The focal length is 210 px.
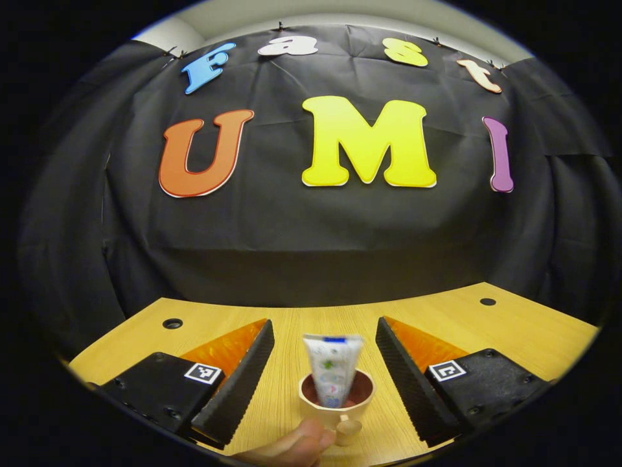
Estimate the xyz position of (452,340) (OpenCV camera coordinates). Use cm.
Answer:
(26.7, 23.4, 27.6)

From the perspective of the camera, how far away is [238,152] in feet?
1.52

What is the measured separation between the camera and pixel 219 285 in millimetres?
489

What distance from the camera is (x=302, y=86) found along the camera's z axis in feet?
1.50

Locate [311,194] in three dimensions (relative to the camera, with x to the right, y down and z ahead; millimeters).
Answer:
(2, -104, 484)

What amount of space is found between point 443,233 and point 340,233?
29.2 cm

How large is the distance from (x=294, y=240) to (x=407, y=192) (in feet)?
1.04

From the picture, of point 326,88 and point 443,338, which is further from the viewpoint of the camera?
point 326,88

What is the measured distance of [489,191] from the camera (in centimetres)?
45.1

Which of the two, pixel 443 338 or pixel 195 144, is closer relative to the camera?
pixel 443 338

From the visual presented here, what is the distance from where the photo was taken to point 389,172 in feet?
1.56

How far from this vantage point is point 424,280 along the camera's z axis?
20.38 inches

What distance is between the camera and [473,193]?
1.516 ft

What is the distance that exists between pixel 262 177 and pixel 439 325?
559 millimetres

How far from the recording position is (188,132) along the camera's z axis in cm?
44.8

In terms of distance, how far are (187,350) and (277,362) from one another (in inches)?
6.99

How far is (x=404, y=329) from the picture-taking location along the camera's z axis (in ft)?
0.38

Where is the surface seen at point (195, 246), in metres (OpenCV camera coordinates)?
(-0.294, 0.034, 0.470)

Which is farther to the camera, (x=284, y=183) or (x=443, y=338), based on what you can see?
(x=284, y=183)

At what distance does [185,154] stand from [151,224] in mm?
235

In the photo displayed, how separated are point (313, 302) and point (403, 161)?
1.587ft
